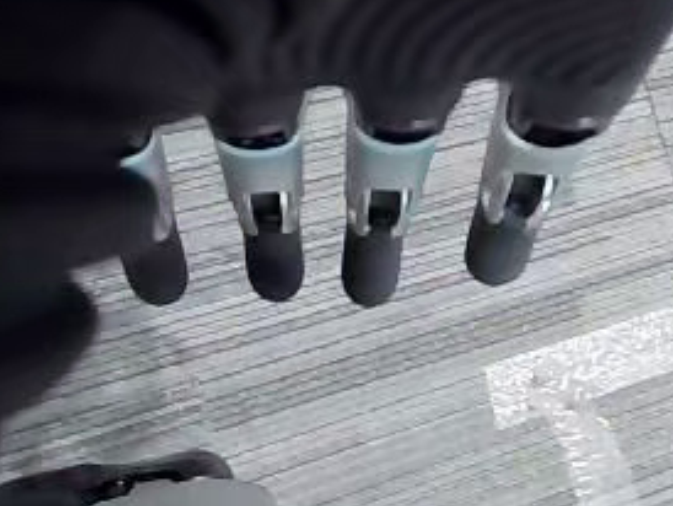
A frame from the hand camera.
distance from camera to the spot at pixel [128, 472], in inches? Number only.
20.4
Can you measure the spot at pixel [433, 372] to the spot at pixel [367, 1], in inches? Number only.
21.4
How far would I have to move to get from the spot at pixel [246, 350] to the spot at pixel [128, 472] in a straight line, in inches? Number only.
4.9
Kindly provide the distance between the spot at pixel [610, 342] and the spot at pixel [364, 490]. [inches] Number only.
9.3
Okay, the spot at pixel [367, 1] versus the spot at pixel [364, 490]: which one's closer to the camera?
spot at pixel [367, 1]
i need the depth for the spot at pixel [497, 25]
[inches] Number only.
3.5
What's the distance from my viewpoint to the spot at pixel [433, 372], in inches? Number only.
23.9
